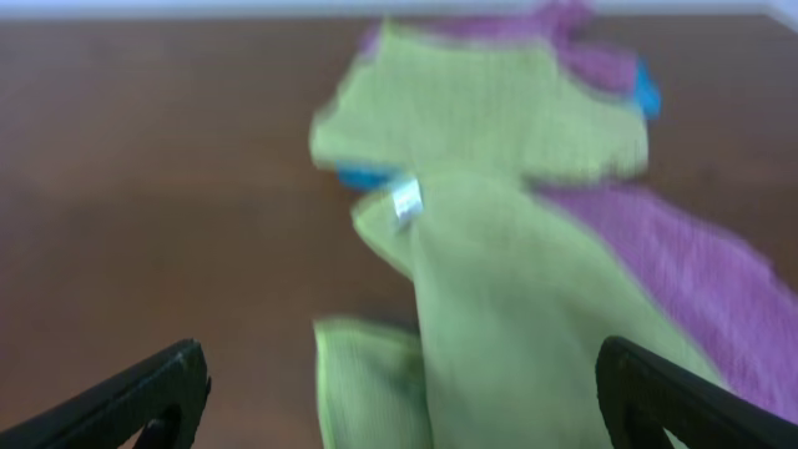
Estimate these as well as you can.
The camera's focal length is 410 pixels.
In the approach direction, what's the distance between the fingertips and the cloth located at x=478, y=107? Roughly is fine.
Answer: 23 centimeters
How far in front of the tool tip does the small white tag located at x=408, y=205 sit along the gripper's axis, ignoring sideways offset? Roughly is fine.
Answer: 18 centimeters
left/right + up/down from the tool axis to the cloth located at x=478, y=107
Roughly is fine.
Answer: right by 6 centimeters / up by 2 centimeters
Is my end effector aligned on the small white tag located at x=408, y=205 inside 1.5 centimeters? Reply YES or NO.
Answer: NO
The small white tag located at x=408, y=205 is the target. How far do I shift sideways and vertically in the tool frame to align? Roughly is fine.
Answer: right by 1 centimeter / down by 3 centimeters
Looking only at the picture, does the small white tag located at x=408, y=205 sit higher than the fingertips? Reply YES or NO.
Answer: YES
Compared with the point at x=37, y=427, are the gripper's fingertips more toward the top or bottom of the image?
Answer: top
